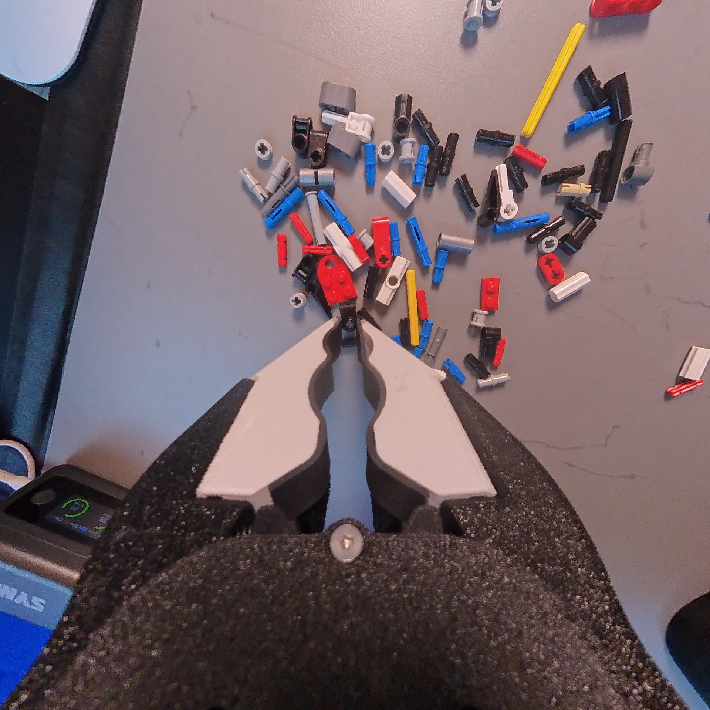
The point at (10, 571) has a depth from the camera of 14.8 centimeters.
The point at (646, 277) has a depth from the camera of 14.7 centimeters.
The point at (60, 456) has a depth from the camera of 20.2 centimeters.
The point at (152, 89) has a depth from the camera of 13.7 centimeters.
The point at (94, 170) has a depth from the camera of 14.9 centimeters.
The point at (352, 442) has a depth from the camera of 18.5 centimeters.
